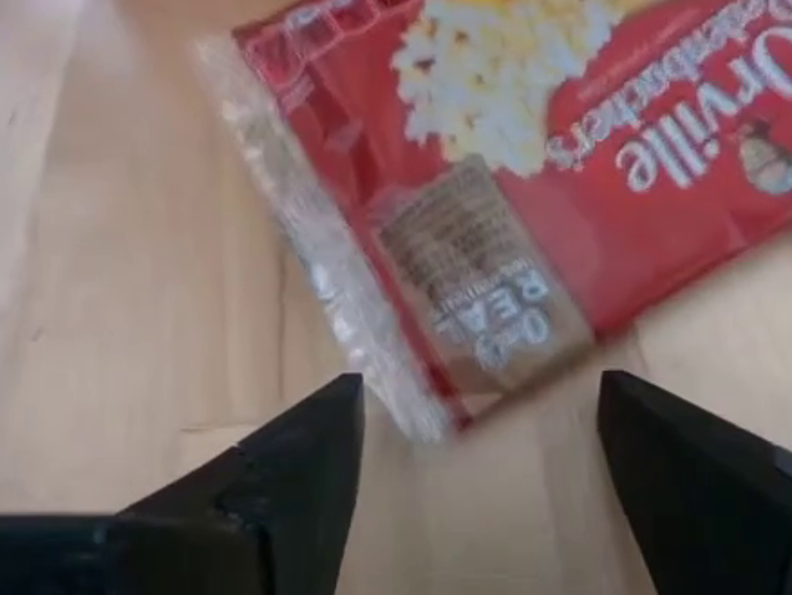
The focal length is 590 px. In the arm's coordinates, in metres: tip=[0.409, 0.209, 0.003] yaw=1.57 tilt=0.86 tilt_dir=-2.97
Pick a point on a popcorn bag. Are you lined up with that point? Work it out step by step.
Popcorn bag: at (532, 134)
Going straight down, the gripper lands at: (480, 392)
Error right in the picture: about 0.014 m
Error up in the picture: about 0.048 m
Picture right, in the arm's axes = (cos(yaw), sin(yaw)) = (cos(1.57), sin(1.57)) = (0.001, 1.000)
Picture up, in the arm's axes = (-sin(yaw), cos(yaw)) = (-1.000, 0.001)
Move = error right * picture right + error up * picture up = 0.014 * (0.001, 1.000) + 0.048 * (-1.000, 0.001) = (-0.048, 0.014) m
Goal = tip + move = (0.409, 0.209) + (-0.048, 0.014) = (0.361, 0.223) m
Distance to move = sqrt((-0.048)^2 + 0.014^2) = 0.050 m
Lined up (within 0.02 m)? 0.050 >= 0.02, so no
